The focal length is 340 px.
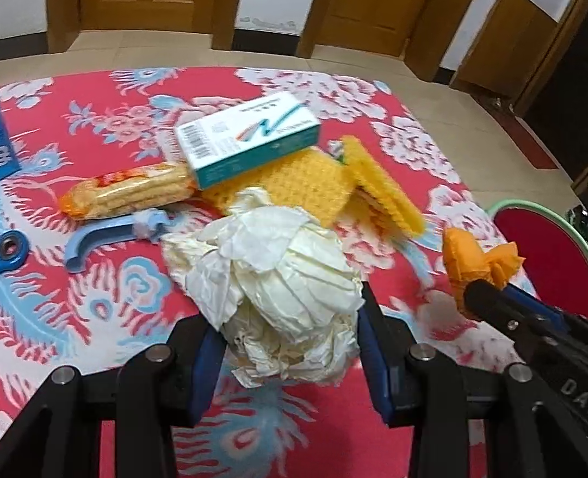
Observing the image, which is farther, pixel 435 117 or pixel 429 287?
pixel 435 117

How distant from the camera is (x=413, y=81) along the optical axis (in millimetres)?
1856

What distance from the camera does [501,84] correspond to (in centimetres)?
199.3

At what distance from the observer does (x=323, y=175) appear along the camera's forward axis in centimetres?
22.6

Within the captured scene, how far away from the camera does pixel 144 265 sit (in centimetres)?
19.6

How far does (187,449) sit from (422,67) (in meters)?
2.34

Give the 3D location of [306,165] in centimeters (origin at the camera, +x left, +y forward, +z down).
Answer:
(-0.9, 22.6, -5.0)

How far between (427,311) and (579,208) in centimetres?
193.0

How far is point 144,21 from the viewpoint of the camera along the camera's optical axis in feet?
4.60

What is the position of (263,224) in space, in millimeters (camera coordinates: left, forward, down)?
(9, 102, -4)

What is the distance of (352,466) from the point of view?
15.6 centimetres

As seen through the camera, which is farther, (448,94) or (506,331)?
(448,94)

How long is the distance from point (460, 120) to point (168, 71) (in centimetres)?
186.6

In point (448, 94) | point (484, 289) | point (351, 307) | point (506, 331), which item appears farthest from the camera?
point (448, 94)

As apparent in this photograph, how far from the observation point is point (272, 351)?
10.0 cm

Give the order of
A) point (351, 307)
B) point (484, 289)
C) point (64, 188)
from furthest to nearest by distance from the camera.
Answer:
point (64, 188)
point (484, 289)
point (351, 307)

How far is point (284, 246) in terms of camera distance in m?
0.10

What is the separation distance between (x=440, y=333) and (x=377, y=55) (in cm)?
221.4

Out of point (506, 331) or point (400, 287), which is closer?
point (506, 331)

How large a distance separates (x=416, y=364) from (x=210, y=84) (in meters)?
0.34

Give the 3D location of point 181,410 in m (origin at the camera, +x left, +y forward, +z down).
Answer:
(0.025, 0.065, 0.039)

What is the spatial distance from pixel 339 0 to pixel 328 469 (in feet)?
6.80

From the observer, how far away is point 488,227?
0.988ft
